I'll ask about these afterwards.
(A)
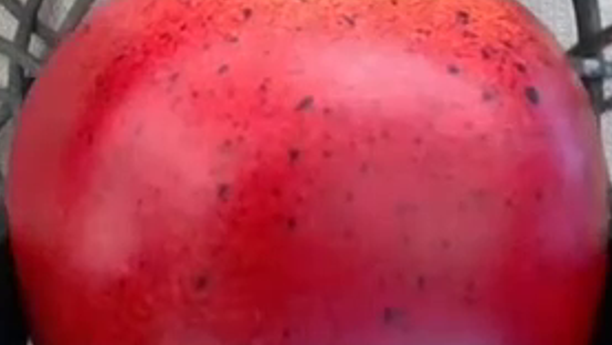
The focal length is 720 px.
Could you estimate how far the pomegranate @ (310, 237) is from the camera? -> 6.9 cm.
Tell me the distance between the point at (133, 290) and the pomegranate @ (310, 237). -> 1.9 cm.
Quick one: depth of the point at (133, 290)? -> 7.1 cm.
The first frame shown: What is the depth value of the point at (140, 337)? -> 7.2 cm.
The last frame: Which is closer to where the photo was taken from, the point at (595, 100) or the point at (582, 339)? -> The point at (582, 339).
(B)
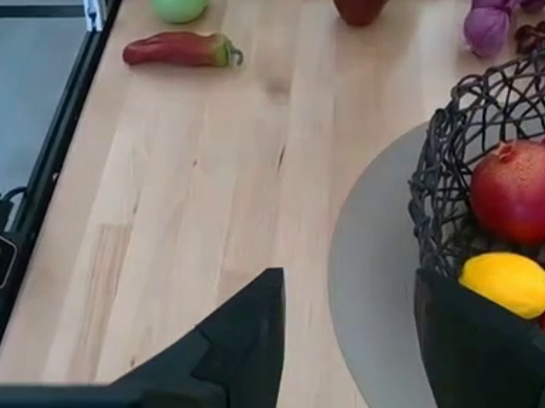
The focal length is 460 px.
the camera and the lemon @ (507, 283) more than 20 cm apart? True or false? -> True.
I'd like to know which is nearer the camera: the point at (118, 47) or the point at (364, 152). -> The point at (364, 152).
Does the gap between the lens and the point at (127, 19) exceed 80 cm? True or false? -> False.
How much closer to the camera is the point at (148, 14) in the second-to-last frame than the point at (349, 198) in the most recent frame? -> 36.9 cm.
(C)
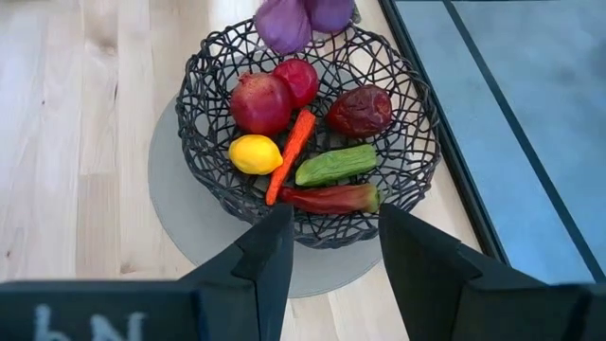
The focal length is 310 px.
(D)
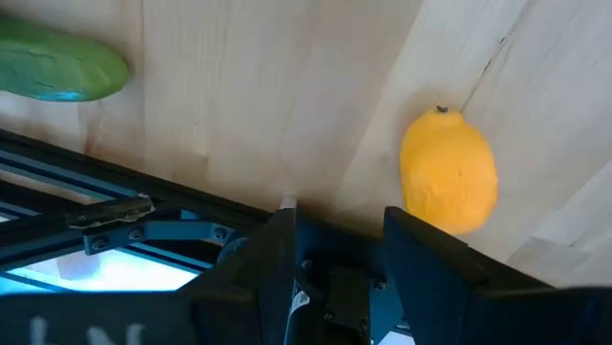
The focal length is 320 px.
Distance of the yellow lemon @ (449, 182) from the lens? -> 15.7 cm.
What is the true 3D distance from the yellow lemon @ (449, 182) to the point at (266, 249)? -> 11.4 cm.
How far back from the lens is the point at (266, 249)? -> 7.8 cm.
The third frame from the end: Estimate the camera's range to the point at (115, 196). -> 47.6 cm.
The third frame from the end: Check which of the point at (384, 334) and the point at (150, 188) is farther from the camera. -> The point at (150, 188).
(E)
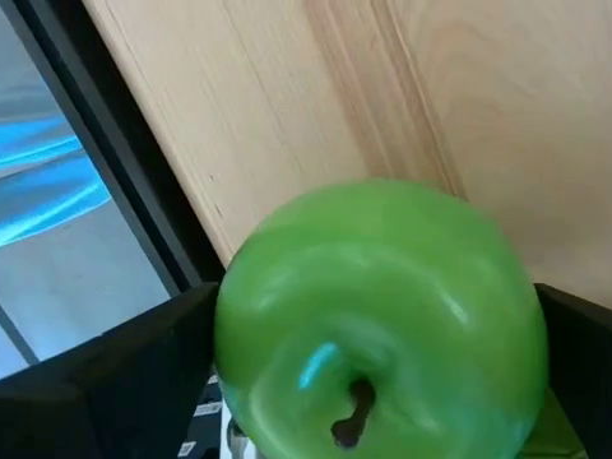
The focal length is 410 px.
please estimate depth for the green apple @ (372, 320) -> 7.3 cm.
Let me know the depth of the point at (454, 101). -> 9.9 cm.
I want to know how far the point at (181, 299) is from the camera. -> 9.4 cm.
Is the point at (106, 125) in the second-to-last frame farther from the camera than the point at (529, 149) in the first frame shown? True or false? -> True.
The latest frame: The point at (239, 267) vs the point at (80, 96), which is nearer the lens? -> The point at (239, 267).
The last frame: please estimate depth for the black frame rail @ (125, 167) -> 13.9 cm.
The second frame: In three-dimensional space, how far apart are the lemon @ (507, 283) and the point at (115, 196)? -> 37.0 cm.
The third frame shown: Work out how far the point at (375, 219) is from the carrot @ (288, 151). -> 14.4 cm.
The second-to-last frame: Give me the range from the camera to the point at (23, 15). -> 18.1 cm.
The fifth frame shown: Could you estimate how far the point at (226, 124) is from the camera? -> 12.0 cm.
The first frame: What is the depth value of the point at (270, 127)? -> 6.8 cm.
